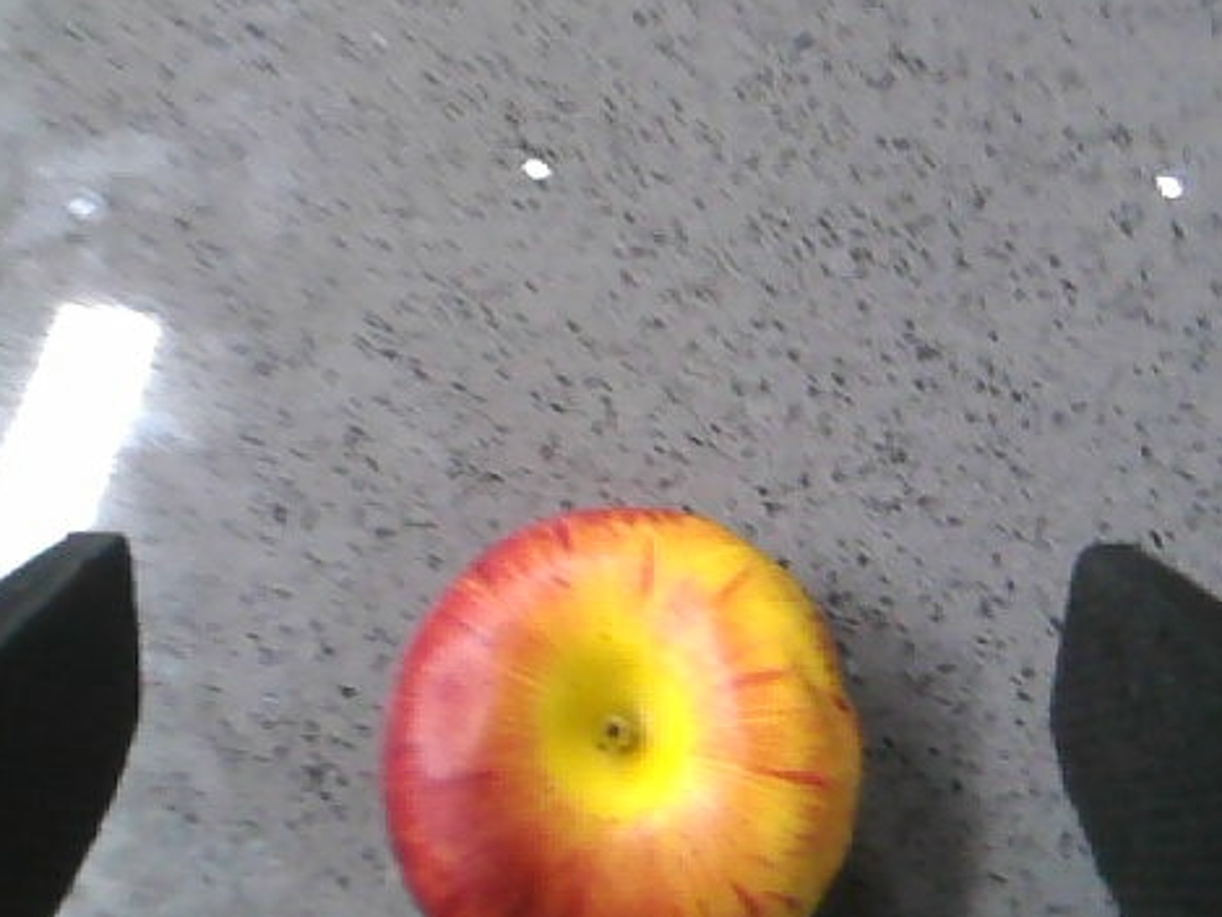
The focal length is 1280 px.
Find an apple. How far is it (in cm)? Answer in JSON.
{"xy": [621, 748], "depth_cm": 17.9}
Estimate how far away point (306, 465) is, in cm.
25.8
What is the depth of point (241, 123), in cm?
28.9
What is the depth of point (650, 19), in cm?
29.9
